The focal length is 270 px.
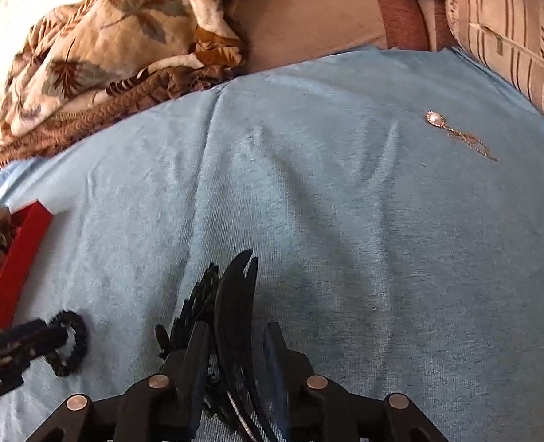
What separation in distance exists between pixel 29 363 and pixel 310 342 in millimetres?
189

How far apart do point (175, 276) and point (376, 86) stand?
30.1 cm

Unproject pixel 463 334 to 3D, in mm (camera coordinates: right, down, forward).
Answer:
(108, 55, 113)

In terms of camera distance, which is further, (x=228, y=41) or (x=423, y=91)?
(x=228, y=41)

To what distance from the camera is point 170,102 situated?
40.3 cm

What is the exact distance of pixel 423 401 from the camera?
97 millimetres

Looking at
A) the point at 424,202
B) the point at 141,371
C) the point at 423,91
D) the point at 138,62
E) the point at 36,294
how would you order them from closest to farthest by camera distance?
the point at 141,371, the point at 424,202, the point at 36,294, the point at 423,91, the point at 138,62

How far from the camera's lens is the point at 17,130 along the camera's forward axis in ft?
1.23

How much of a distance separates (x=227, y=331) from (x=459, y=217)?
16.7 centimetres

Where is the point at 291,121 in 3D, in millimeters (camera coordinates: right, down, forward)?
(22, -102, 265)

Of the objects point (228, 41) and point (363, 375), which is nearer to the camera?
point (363, 375)

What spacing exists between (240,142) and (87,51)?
34.0cm

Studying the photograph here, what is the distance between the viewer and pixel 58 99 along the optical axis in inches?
13.65

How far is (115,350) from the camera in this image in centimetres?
14.8

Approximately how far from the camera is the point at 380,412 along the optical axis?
6.2 cm

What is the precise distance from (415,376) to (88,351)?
0.22m

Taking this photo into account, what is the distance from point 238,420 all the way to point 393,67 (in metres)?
0.42

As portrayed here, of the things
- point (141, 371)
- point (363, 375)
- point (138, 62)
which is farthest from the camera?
point (138, 62)

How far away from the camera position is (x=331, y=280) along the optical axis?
5.99 inches

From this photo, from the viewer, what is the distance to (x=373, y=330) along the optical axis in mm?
128

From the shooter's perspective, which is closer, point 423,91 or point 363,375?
point 363,375

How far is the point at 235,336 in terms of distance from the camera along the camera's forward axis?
0.10 meters

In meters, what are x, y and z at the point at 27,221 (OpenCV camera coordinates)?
(-0.298, -0.012, 0.236)
